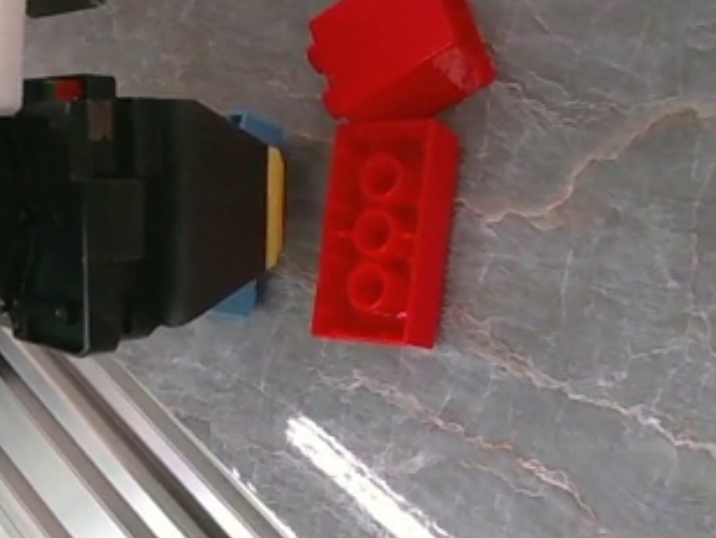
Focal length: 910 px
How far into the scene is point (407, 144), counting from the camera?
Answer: 26.8 centimeters
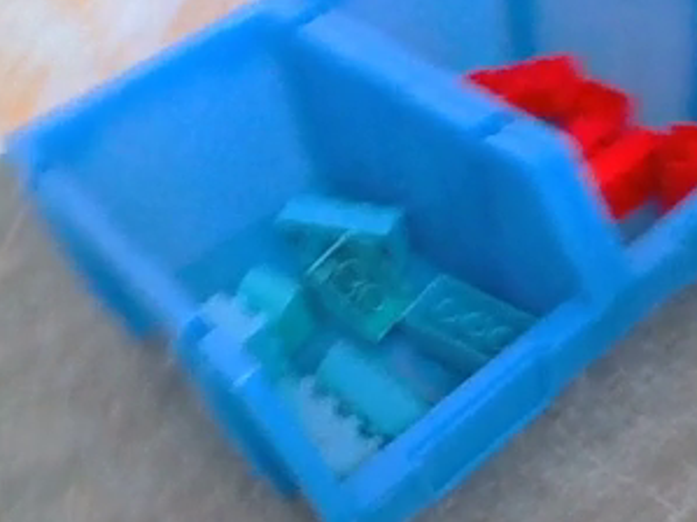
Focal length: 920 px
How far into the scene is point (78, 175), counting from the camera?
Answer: 45.9 centimeters
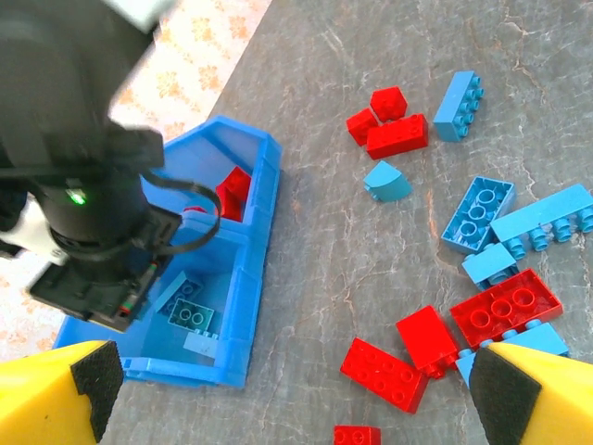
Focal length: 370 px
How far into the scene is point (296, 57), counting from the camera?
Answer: 64.6 centimeters
